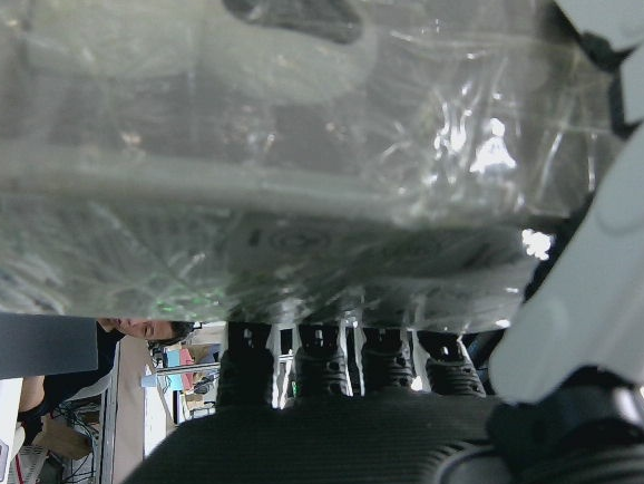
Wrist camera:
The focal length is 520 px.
Is the point at 26,346 at a shallower depth than the point at 214,155? Return a boolean. -> false
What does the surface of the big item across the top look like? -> It is shiny, clear and wrinkled, with bright reflections.
Give me the depth of the box at 252,141. -> roughly 97 mm
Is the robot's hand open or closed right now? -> Looks partly closed
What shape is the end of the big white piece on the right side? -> Smooth and rounded
Based on this photo, what's the distance between the point at 26,346 and the box at 252,141? -> roughly 1127 mm
